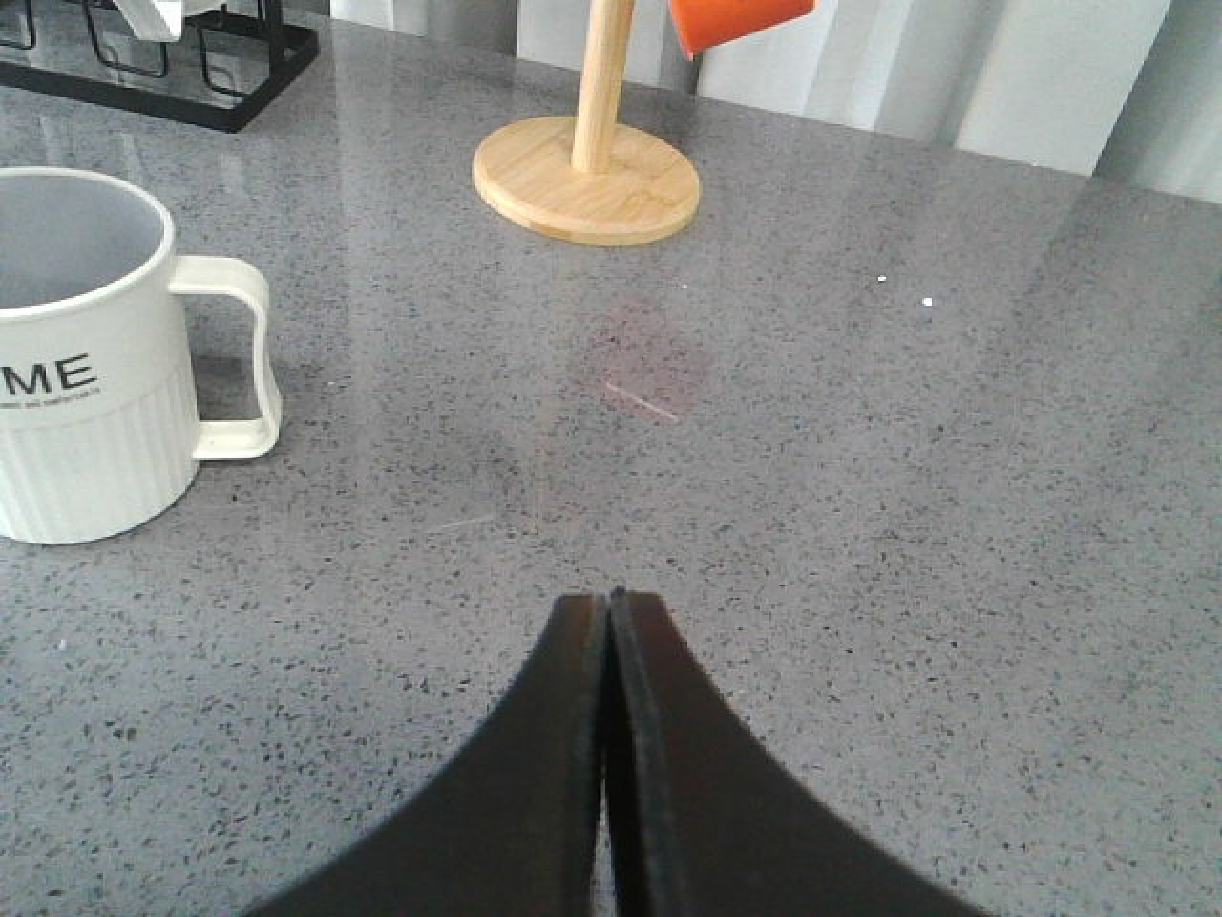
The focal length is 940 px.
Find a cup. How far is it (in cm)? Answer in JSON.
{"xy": [96, 354], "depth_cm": 27.5}
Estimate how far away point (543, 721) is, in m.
0.083
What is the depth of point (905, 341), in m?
0.484
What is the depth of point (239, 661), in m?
0.294
